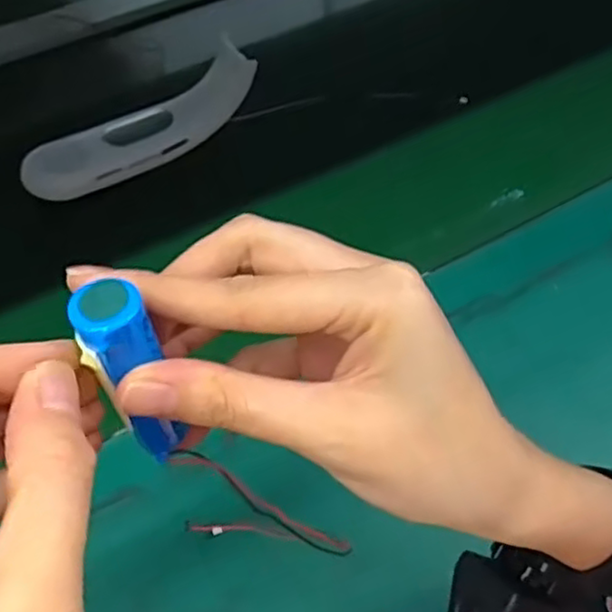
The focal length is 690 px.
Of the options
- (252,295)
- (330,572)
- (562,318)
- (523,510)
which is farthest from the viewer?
(562,318)

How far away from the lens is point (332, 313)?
0.629 feet

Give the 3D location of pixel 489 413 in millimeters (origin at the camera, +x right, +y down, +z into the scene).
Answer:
(56, 33, 204)

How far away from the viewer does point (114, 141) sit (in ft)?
1.91

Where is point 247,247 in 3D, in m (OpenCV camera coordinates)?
(-0.017, -0.017, 0.215)

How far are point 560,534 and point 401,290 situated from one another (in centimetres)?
10.2

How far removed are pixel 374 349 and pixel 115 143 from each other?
44.9cm

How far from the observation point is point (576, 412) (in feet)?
1.52

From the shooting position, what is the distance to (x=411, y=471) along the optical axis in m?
0.20

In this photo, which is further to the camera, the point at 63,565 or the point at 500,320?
the point at 500,320

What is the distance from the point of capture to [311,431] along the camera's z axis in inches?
7.62

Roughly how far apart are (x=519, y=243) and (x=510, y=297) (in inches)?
1.74

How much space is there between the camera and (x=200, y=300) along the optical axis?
191mm

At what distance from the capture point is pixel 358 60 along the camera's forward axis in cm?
108.8

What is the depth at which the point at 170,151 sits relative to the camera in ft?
1.93

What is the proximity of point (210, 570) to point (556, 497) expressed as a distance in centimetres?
23.2

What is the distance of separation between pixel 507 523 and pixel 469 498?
0.075 feet

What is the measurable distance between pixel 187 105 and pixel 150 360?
44.1 centimetres

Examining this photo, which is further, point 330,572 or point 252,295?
point 330,572

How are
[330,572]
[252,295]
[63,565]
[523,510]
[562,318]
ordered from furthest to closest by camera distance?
[562,318], [330,572], [523,510], [252,295], [63,565]

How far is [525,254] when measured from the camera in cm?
51.2

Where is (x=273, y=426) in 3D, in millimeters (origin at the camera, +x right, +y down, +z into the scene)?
(-9, 35, 194)

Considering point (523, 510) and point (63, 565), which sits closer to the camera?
point (63, 565)
